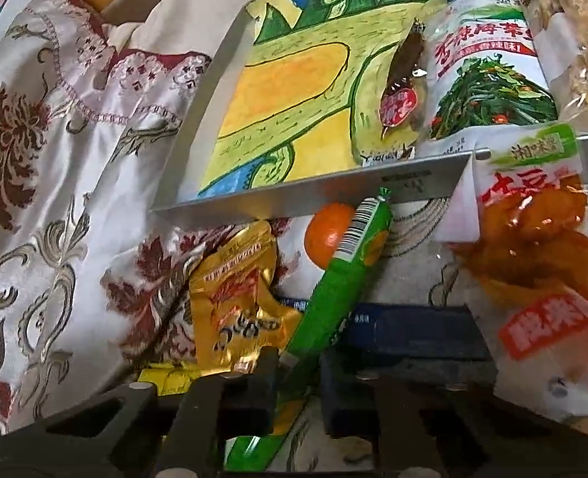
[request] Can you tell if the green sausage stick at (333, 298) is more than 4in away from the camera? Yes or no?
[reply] Yes
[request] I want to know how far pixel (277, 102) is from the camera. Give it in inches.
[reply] 12.2in
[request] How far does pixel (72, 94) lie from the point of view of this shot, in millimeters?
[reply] 402mm
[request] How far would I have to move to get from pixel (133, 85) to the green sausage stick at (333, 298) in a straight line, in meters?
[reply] 0.318m
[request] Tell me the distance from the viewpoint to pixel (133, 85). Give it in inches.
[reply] 14.2in
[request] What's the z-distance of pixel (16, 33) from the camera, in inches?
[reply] 14.8in
